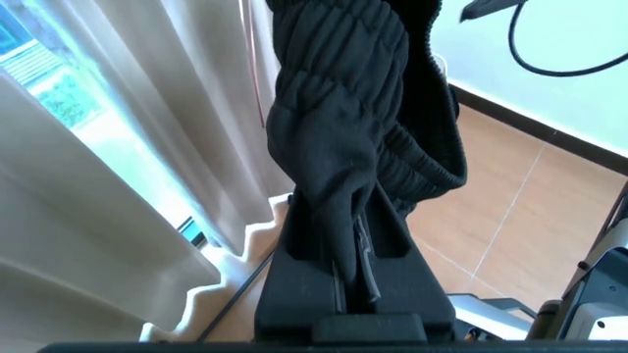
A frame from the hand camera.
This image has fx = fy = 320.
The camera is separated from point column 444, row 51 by 62.7in.
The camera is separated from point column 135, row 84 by 25.4in.
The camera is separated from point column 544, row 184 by 55.2in.
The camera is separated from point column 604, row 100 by 49.4in.
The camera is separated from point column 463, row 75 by 63.2in.
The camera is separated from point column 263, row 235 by 55.2in.
